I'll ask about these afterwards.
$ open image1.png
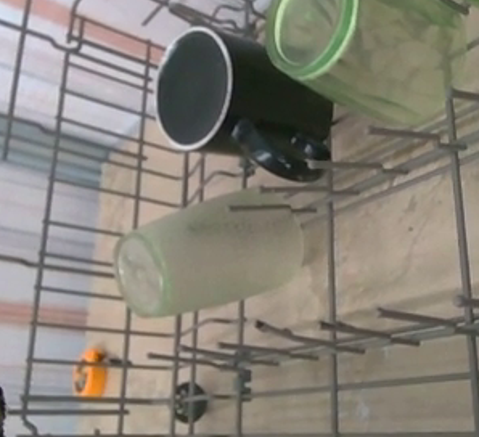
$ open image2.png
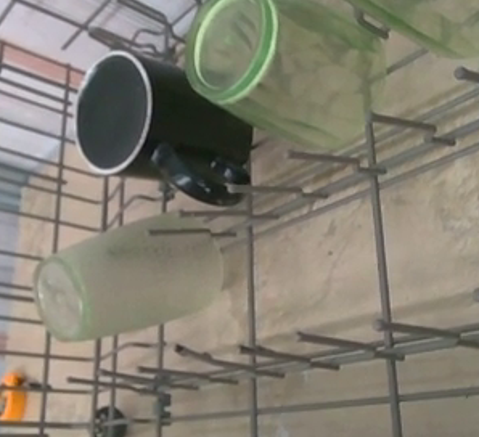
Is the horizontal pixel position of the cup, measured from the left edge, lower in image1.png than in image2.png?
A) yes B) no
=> B
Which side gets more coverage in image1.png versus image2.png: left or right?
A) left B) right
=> A
